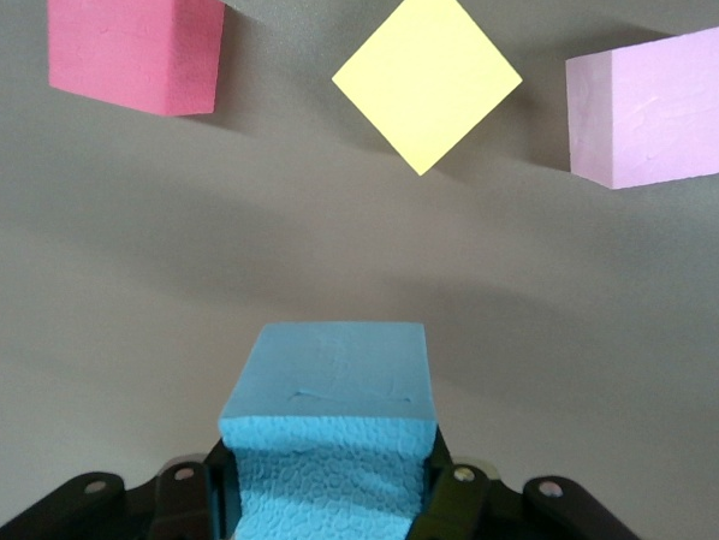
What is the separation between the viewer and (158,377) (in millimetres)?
350

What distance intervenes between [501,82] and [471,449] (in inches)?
10.24

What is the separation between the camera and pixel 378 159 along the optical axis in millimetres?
281

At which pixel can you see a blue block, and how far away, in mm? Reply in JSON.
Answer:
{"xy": [331, 441], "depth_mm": 123}

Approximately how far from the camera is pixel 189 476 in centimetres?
11.4

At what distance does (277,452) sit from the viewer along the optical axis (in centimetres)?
12.5

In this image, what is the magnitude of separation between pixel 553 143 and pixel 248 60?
7.21 inches

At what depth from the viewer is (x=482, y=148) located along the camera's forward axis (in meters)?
0.273

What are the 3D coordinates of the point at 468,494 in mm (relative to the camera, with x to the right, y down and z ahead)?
(25, 52, 106)

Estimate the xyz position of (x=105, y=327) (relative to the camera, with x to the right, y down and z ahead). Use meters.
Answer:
(-0.185, 0.042, 0.340)

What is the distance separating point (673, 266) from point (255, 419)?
0.279 meters

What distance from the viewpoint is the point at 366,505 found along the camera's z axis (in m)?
0.128

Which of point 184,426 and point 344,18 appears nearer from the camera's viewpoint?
point 344,18

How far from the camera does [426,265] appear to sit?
0.985ft

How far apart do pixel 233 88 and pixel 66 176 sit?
0.420 ft

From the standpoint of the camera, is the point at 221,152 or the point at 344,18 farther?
the point at 221,152

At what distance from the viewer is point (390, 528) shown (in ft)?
0.425

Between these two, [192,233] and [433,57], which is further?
[192,233]
